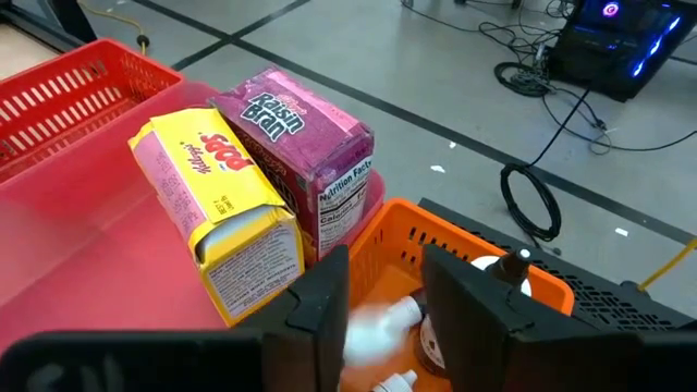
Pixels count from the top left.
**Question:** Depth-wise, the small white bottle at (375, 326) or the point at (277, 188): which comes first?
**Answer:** The point at (277, 188)

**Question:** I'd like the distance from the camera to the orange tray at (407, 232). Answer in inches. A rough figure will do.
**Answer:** 9 inches

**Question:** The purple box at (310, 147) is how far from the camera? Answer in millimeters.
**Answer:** 146 millimeters

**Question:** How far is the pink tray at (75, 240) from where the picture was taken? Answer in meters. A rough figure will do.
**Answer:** 0.25 meters

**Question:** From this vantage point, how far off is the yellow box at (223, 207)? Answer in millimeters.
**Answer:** 118 millimeters

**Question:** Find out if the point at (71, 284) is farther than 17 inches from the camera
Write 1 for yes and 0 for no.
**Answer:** 0

